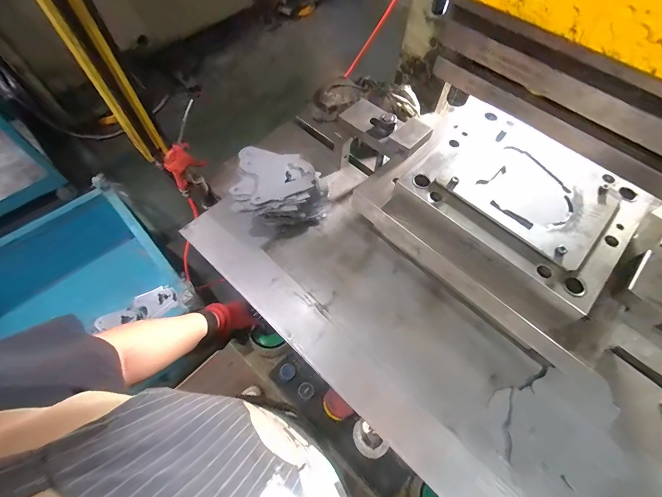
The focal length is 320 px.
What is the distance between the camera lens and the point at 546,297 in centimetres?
44.4

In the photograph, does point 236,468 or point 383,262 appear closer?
point 236,468

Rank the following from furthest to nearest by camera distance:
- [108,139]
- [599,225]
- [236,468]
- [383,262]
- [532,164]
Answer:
[108,139], [383,262], [532,164], [599,225], [236,468]

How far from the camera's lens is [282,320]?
60.0 cm

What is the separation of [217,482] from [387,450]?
0.42 metres

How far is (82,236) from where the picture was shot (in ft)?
4.62

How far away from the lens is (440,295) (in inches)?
24.11

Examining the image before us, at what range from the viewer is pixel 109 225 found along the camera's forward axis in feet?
4.75

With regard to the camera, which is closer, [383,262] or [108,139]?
[383,262]

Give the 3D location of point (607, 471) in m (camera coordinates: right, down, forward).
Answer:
(0.433, 0.349, 0.498)

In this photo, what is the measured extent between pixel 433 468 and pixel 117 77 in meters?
0.90

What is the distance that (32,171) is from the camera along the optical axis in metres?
1.80

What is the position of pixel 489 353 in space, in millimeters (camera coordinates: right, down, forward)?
(285, 188, 572)

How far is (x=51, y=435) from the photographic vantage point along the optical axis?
18.9 cm

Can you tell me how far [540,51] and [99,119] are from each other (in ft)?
8.65

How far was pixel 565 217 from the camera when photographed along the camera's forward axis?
0.49 m

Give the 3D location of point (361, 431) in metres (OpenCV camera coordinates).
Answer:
(0.055, 0.333, 0.578)

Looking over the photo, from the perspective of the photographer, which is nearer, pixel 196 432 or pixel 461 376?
pixel 196 432

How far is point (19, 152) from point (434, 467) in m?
2.46

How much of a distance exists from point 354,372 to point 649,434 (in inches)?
19.79

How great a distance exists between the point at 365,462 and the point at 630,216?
0.59 meters

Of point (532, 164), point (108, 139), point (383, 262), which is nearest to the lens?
point (532, 164)

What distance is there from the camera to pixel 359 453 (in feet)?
1.85
